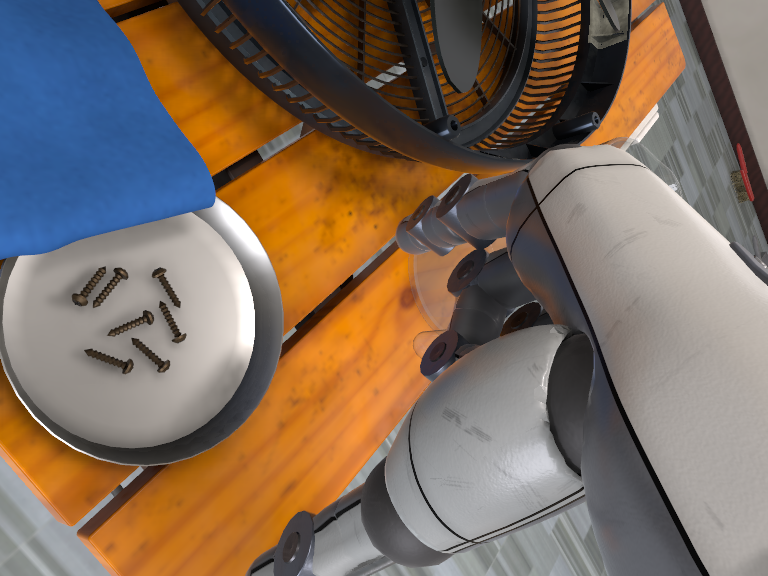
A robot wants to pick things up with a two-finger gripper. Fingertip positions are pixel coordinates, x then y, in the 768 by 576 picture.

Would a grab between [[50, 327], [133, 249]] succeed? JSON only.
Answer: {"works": true}

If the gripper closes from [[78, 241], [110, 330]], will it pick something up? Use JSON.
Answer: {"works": false, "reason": "blocked"}

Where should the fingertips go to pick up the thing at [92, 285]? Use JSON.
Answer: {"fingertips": [[60, 320], [125, 254]]}

